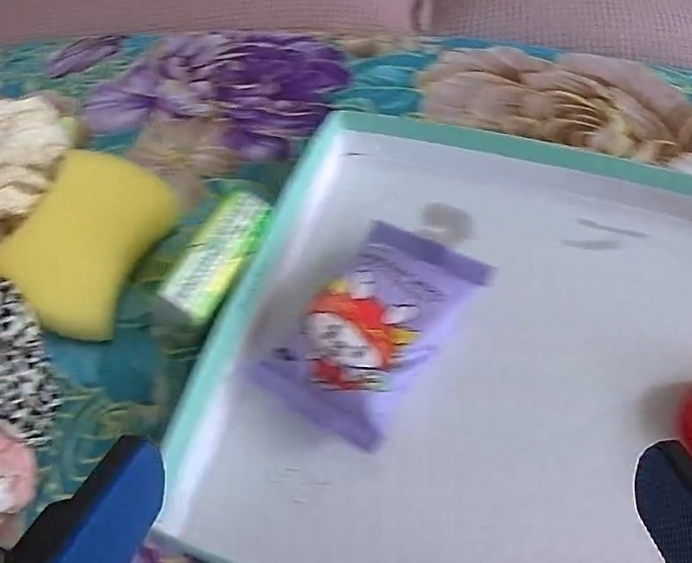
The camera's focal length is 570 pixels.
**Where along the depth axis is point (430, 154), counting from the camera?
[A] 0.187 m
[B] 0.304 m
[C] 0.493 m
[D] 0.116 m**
B

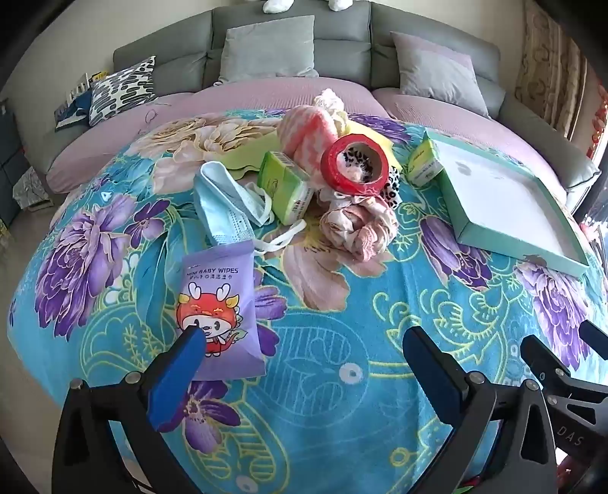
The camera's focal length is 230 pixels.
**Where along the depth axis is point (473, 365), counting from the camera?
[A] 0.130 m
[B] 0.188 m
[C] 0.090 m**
A

